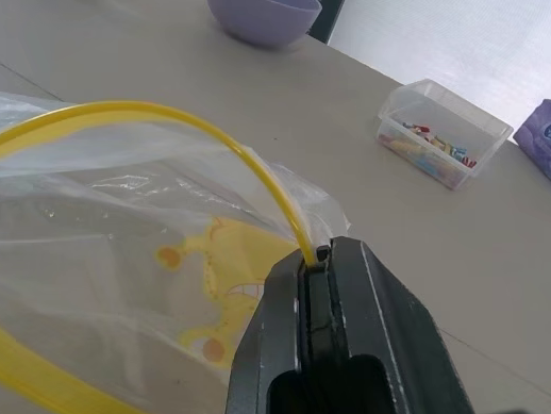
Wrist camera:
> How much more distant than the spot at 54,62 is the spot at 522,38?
14.3 inches
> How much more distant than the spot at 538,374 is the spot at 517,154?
11.7 inches
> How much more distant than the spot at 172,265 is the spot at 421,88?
11.0 inches
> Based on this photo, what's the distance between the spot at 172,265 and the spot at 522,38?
28.7 inches
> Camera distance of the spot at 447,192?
14.5 inches
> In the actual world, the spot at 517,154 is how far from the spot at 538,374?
14.7 inches
